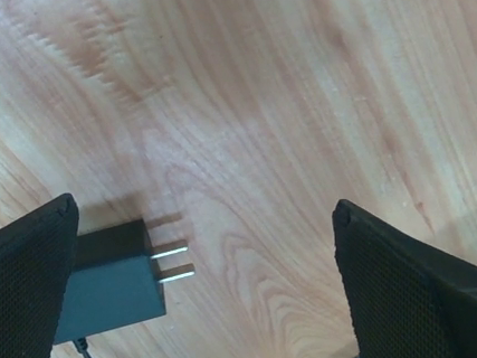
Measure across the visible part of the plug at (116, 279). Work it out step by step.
Real size ≈ 3.9 cm
Endpoints: (103, 230), (129, 324)
Size in the image = sqrt((129 - 103)^2 + (324 - 230)^2) = 98 px
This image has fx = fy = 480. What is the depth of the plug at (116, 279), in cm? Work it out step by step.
Distance = focal length * real size / size in the image = 480 * 3.9 / 98 = 19.1 cm
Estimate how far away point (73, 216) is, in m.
0.15
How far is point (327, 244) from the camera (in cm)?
22.7
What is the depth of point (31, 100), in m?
0.18
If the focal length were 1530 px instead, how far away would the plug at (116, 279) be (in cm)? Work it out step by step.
Distance = focal length * real size / size in the image = 1530 * 3.9 / 98 = 60.9 cm
